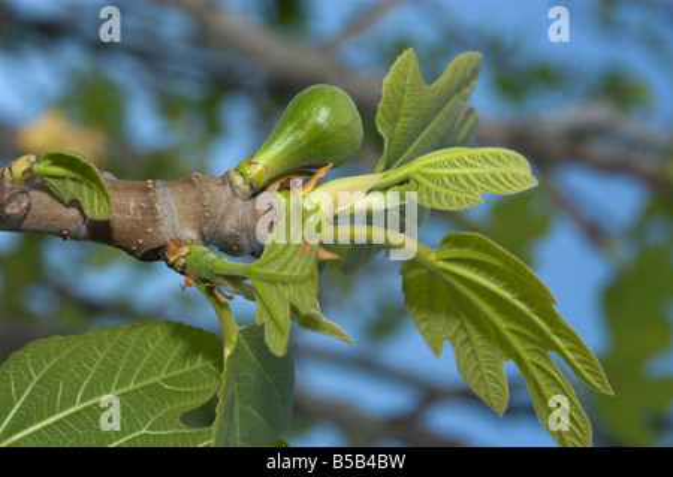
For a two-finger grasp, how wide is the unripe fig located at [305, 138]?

1.7 cm

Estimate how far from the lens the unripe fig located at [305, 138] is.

24.8 cm

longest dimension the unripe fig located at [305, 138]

3.2 cm

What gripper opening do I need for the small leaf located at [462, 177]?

1.3 cm

